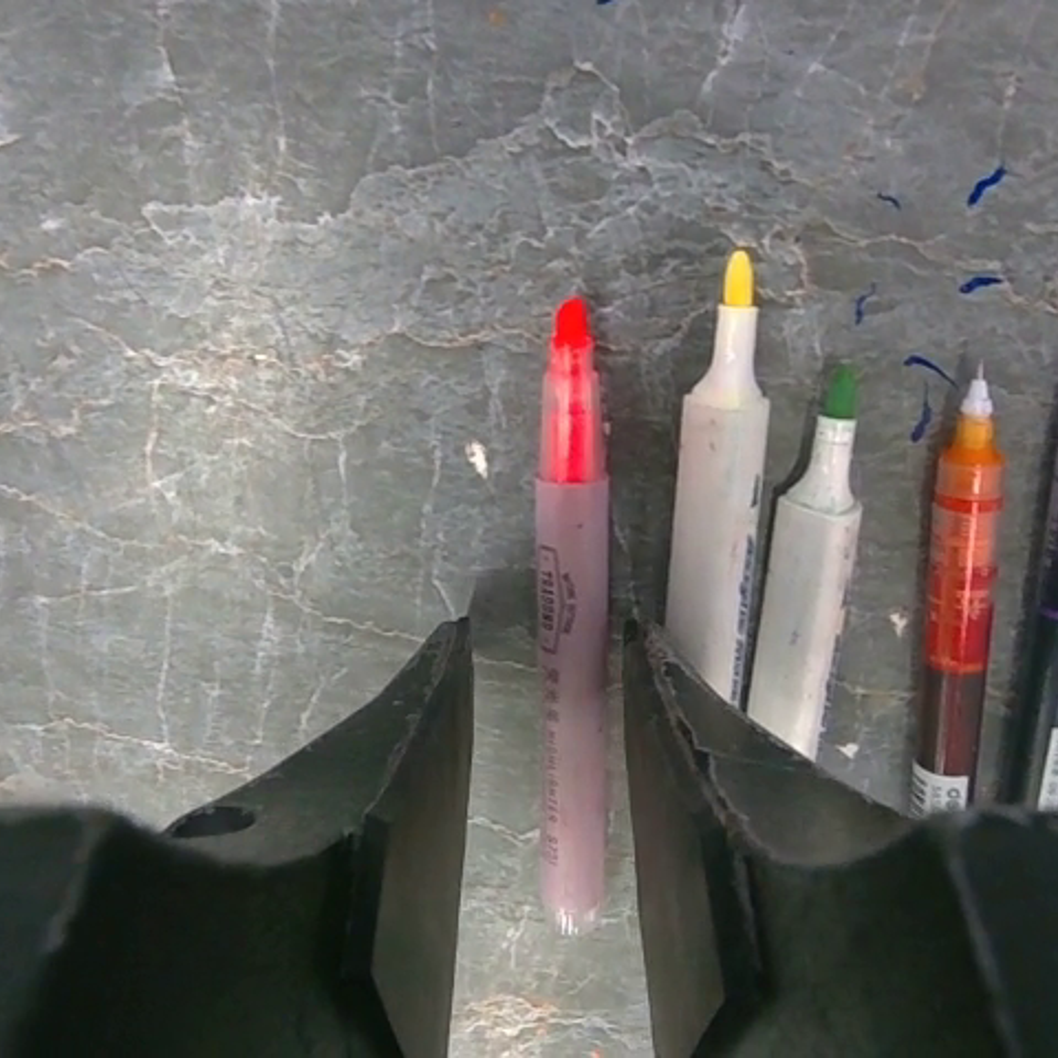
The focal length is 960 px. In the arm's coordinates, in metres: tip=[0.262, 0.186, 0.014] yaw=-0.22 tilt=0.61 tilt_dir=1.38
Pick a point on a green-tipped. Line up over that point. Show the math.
Green-tipped: pixel (840, 391)
Spot straight below the gripper: (549, 639)
Error right in the image ≈ 0.042 m
Error up in the image ≈ 0.039 m
Image right, in the arm's axes = (cos(yaw), sin(yaw)) = (cos(-0.22), sin(-0.22)) = (0.976, -0.218)
Image up, in the arm's axes = (-sin(yaw), cos(yaw)) = (0.218, 0.976)
Move = error right · image right + error up · image up = 0.042 · (0.976, -0.218) + 0.039 · (0.218, 0.976) = (0.049, 0.029) m
Target = tip + move = (0.262, 0.186) + (0.049, 0.029) = (0.311, 0.215) m
Length of the move = √(0.049² + 0.029²) = 0.057 m
Already lined up (within 0.02 m)? 0.057 ≥ 0.02, so no
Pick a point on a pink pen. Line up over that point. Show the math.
Pink pen: pixel (574, 483)
Spot straight below the gripper: (549, 639)
Error right in the image ≈ 0.005 m
Error up in the image ≈ 0.026 m
Image right, in the arm's axes = (cos(yaw), sin(yaw)) = (cos(-0.22), sin(-0.22)) = (0.976, -0.218)
Image up, in the arm's axes = (-sin(yaw), cos(yaw)) = (0.218, 0.976)
Move = error right · image right + error up · image up = 0.005 · (0.976, -0.218) + 0.026 · (0.218, 0.976) = (0.011, 0.024) m
Target = tip + move = (0.262, 0.186) + (0.011, 0.024) = (0.273, 0.210) m
Length of the move = √(0.011² + 0.024²) = 0.026 m
Already lined up (within 0.02 m)? 0.026 ≥ 0.02, so no
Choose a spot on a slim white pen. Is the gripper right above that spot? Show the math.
Slim white pen: pixel (821, 512)
Spot straight below the gripper: (549, 639)
Error right in the image ≈ 0.040 m
Error up in the image ≈ 0.021 m
Image right, in the arm's axes = (cos(yaw), sin(yaw)) = (cos(-0.22), sin(-0.22)) = (0.976, -0.218)
Image up, in the arm's axes = (-sin(yaw), cos(yaw)) = (0.218, 0.976)
Move = error right · image right + error up · image up = 0.040 · (0.976, -0.218) + 0.021 · (0.218, 0.976) = (0.044, 0.012) m
Target = tip + move = (0.262, 0.186) + (0.044, 0.012) = (0.306, 0.198) m
Length of the move = √(0.044² + 0.012²) = 0.046 m
Lined up (within 0.02 m)? 0.046 ≥ 0.02, so no
